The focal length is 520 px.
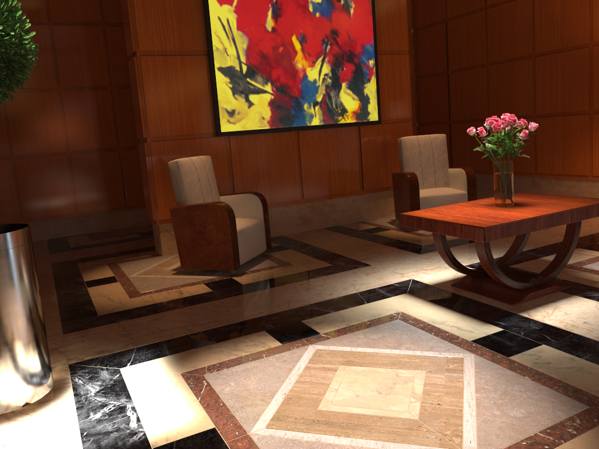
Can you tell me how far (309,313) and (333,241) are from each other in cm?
204

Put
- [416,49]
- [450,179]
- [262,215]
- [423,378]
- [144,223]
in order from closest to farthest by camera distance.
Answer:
[423,378] → [262,215] → [450,179] → [144,223] → [416,49]

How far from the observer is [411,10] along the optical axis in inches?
350

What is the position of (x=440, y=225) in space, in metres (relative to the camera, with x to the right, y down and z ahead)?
(0.83, 0.13, 3.07)

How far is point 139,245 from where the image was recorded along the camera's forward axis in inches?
226

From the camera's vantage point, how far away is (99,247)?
231 inches

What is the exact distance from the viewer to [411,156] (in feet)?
18.9

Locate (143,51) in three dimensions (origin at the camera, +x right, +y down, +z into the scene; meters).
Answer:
(-1.46, -1.43, 4.84)

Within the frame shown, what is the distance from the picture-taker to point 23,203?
21.1 feet

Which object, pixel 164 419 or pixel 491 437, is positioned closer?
pixel 491 437

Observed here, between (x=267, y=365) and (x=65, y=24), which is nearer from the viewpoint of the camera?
(x=267, y=365)

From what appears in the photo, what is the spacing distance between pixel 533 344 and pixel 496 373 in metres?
0.38

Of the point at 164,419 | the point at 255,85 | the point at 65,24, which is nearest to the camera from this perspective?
the point at 164,419

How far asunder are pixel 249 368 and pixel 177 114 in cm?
315

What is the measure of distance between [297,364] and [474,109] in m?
6.47

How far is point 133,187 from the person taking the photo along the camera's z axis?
23.0 feet

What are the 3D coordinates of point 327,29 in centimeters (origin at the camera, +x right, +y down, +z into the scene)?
(30, -189, 562)

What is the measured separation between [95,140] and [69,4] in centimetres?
170

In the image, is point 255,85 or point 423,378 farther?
point 255,85

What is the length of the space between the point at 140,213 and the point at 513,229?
5434 millimetres

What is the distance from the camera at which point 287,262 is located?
4.49 m

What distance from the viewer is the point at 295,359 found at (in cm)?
258

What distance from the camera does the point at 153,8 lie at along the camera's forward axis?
4.84 metres
